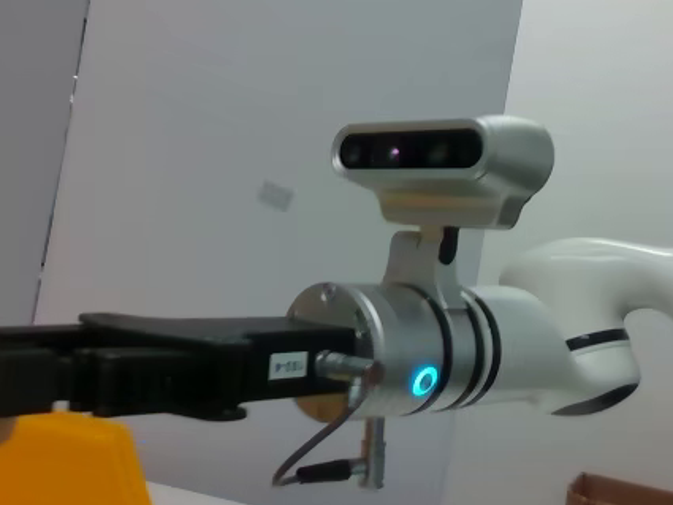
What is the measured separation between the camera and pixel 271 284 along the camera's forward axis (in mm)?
895

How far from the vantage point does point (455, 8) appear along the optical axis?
2.956ft

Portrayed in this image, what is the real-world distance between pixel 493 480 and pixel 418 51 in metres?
2.084

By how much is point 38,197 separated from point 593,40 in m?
1.961

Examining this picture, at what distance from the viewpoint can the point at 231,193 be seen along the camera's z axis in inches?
35.22

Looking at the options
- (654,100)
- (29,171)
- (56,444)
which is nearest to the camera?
(56,444)

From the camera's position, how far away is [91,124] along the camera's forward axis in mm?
893

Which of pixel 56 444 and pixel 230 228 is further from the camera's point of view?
pixel 230 228

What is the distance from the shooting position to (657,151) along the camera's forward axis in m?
2.520

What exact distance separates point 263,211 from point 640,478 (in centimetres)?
219.6

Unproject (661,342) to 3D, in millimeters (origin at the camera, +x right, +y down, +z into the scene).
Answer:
(922, 256, 2768)

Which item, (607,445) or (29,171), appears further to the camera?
(607,445)

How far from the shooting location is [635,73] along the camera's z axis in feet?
8.237

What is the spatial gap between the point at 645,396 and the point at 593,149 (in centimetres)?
75.1

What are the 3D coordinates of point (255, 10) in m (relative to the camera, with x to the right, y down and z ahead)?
(-0.076, -0.227, 0.897)

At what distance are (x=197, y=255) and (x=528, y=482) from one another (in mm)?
2096

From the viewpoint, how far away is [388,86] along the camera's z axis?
89.9 centimetres

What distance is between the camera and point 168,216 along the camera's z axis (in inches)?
35.17

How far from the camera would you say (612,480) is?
8.987 ft

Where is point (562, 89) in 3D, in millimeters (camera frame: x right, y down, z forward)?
(593, -428, 2520)

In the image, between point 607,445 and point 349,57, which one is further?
point 607,445

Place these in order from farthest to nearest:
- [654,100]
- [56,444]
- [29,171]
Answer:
[654,100], [29,171], [56,444]

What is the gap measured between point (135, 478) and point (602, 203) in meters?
2.195
